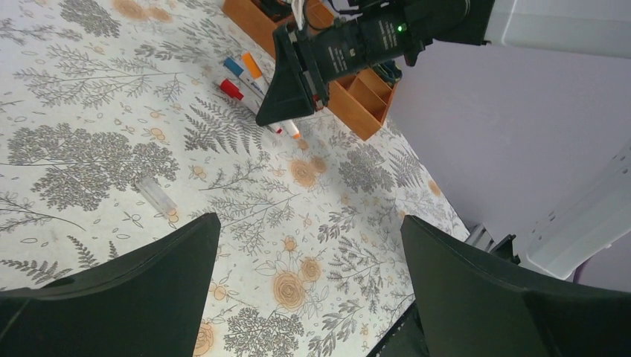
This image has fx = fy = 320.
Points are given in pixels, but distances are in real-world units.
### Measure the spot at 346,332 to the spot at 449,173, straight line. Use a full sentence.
Between the spot at 346,332 and the spot at 449,173, the distance is 53.5 cm.

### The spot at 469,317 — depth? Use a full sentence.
The range from the camera to the spot at 469,317 is 8.6 cm.

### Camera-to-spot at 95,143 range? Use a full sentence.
By my estimate, the spot at 95,143 is 29.8 cm from the camera.

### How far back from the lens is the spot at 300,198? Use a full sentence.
Seen from the camera, the spot at 300,198 lies at a depth of 42.7 cm.

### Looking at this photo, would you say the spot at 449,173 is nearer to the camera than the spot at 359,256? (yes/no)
No.

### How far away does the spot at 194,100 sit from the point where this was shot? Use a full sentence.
The camera is separated from the spot at 194,100 by 40.3 cm.

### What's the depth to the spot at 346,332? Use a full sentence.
Seen from the camera, the spot at 346,332 lies at a depth of 36.0 cm.

